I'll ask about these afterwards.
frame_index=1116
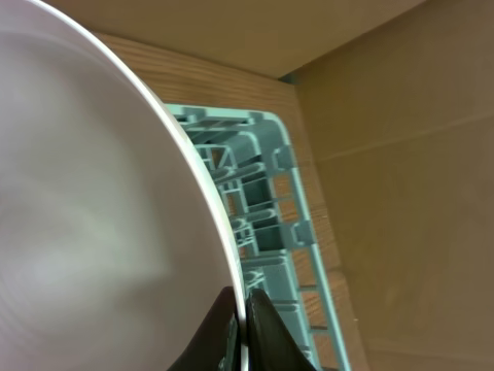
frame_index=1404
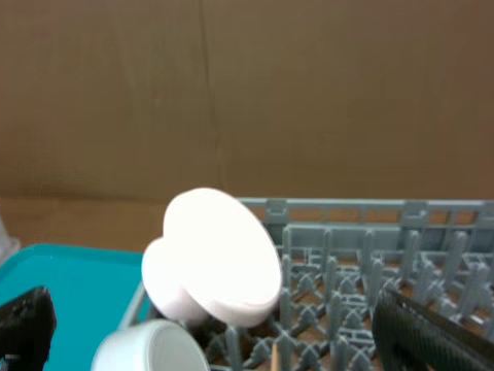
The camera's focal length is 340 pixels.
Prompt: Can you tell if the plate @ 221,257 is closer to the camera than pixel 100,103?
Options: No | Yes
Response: Yes

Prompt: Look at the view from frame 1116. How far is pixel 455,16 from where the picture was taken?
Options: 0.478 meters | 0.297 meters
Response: 0.478 meters

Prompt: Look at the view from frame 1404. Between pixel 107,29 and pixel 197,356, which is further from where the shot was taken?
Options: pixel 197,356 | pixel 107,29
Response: pixel 107,29

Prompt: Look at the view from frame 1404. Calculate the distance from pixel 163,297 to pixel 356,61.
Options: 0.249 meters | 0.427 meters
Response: 0.427 meters

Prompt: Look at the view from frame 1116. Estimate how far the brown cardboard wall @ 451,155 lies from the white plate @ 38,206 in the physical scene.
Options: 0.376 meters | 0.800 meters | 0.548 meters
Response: 0.548 meters

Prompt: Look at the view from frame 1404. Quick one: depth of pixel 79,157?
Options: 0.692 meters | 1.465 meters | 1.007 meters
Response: 0.692 meters

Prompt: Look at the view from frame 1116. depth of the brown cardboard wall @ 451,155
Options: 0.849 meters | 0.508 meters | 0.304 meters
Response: 0.508 meters

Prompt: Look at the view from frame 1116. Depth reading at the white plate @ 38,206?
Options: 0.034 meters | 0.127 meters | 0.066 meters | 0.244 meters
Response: 0.127 meters

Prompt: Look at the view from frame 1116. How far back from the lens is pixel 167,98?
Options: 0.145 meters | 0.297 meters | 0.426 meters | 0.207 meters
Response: 0.426 meters

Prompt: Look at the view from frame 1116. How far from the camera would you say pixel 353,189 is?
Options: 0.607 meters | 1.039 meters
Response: 0.607 meters

